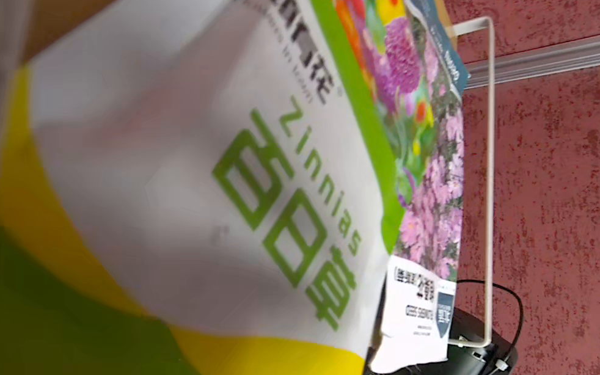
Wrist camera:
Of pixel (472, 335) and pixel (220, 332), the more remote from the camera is pixel (472, 335).
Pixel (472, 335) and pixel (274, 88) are thirty-four centimetres apart.
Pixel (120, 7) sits six centimetres from the camera.
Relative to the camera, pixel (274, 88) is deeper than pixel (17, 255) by four centimetres.
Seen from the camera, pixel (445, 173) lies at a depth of twenty-four centimetres.
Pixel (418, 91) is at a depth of seventeen centimetres.
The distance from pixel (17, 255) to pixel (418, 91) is fifteen centimetres.
